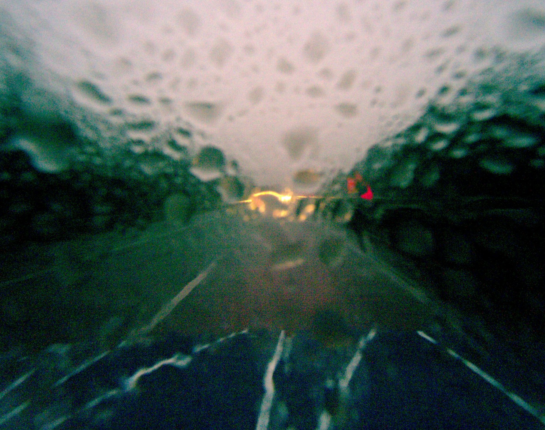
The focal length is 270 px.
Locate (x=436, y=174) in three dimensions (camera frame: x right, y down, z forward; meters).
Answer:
(34.34, -8.50, 53.36)

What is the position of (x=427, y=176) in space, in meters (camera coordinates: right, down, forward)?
(35.50, -8.83, 58.77)

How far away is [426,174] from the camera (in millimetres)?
60182

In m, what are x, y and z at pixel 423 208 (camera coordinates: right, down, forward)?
(4.25, -0.20, 7.28)

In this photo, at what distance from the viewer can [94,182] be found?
45.3 metres

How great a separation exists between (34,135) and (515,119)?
65.4 meters

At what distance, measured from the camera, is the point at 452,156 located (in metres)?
41.2

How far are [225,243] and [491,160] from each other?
47.4 metres

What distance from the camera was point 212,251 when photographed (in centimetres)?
853

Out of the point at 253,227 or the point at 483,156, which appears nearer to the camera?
the point at 253,227

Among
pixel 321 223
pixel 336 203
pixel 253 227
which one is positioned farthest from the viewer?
pixel 336 203

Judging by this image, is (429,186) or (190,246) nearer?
(190,246)

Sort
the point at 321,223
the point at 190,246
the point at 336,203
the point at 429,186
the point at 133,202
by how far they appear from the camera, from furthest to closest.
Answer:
the point at 429,186, the point at 133,202, the point at 336,203, the point at 321,223, the point at 190,246

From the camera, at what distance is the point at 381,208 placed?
11114 mm

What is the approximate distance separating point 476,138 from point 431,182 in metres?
21.4

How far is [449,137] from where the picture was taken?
51466 mm

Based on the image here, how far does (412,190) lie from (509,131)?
3177 centimetres

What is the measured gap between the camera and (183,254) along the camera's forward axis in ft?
27.3

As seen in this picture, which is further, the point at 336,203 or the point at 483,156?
the point at 483,156

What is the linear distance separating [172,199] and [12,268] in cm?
4105

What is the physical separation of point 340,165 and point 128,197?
2193 inches

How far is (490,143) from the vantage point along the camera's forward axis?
3959 centimetres

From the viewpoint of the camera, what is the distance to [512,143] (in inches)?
1468
